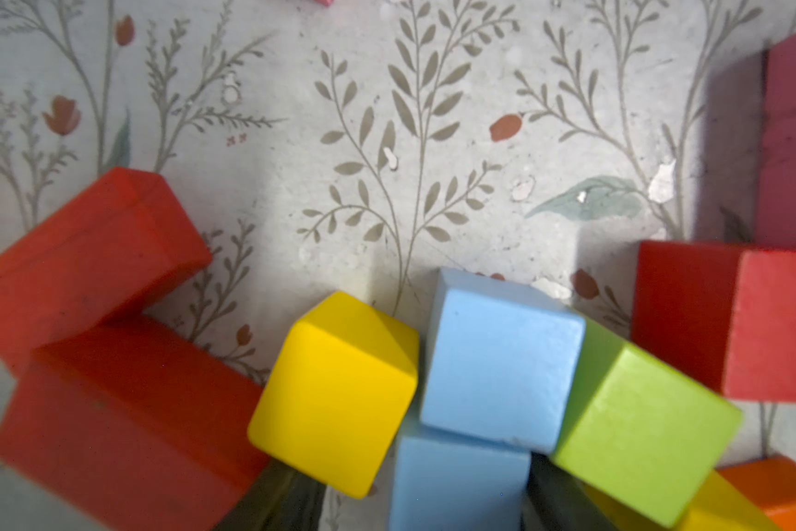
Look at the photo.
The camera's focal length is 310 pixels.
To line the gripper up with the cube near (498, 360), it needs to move 1.7 cm right.
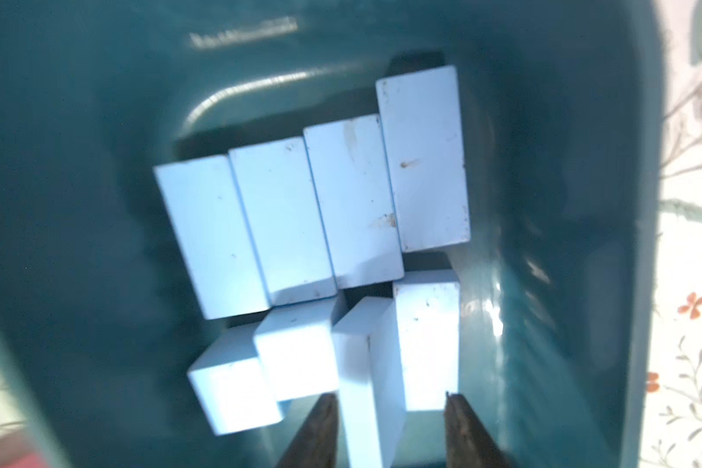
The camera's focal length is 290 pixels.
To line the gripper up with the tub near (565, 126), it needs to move 4.7 cm right.
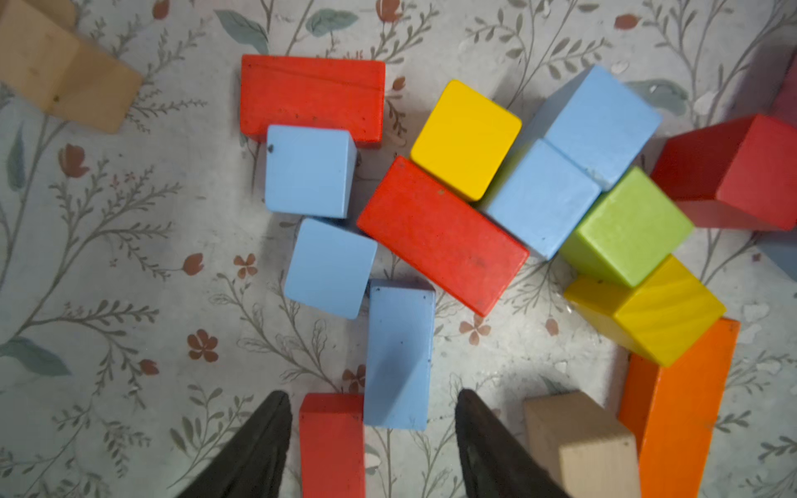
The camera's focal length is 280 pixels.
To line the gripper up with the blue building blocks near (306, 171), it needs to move 2.7 cm left.
